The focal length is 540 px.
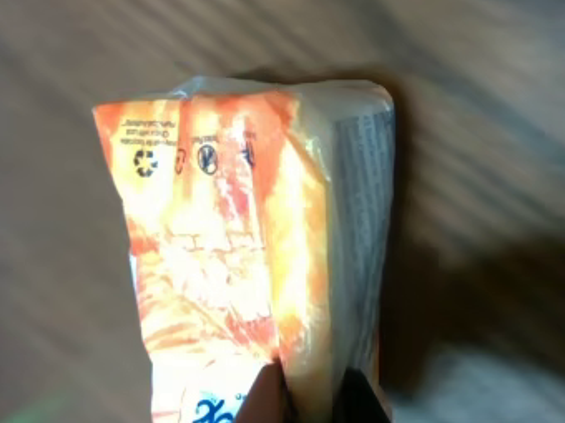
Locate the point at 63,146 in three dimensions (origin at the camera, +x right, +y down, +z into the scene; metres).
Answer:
(-0.064, -0.019, 0.165)

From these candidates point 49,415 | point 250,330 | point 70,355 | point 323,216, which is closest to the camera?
point 323,216

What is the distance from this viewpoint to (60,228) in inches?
7.11

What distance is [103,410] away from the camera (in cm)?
20.3

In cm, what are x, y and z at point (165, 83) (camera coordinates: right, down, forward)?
(-2.7, -3.0, 12.7)

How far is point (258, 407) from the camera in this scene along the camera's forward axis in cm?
7.7

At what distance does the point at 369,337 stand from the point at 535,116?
0.047 m

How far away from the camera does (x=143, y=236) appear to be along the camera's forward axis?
0.339 ft

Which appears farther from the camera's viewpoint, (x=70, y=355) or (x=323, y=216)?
(x=70, y=355)

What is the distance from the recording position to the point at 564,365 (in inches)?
3.39

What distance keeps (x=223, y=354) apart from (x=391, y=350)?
34 mm

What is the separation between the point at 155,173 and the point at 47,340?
0.493 ft

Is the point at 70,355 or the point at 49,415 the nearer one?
the point at 70,355

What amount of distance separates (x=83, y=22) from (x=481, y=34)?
103mm

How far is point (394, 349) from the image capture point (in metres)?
0.108

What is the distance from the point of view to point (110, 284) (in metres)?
0.172

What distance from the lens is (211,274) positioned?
0.095 meters

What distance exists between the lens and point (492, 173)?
0.276 ft

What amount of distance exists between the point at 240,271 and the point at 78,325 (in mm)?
126

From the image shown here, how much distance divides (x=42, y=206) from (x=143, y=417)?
0.078 metres

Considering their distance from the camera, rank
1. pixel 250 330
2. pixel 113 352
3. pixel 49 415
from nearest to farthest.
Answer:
1. pixel 250 330
2. pixel 113 352
3. pixel 49 415

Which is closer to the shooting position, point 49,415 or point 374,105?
point 374,105

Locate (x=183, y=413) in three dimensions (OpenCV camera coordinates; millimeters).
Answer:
(-19, 40, 109)
